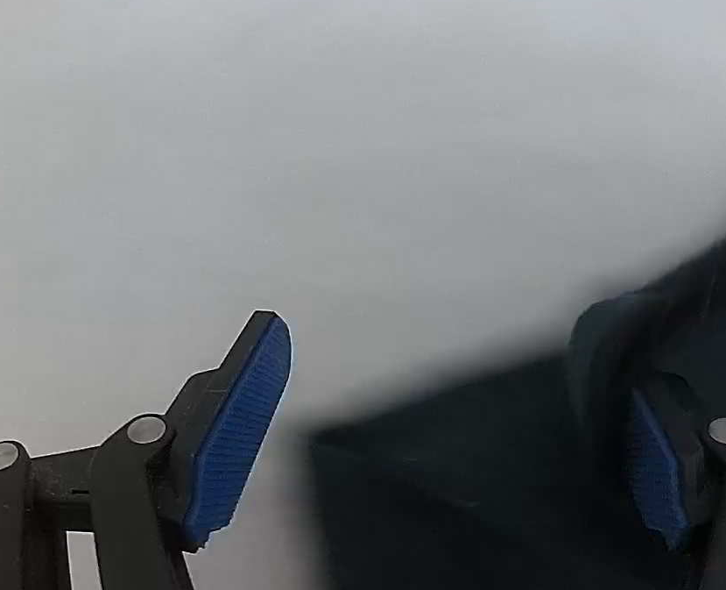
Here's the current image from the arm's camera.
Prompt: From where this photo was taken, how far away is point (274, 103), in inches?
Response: 11 in

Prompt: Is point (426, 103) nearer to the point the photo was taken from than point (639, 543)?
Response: no

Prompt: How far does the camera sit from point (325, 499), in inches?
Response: 7 in

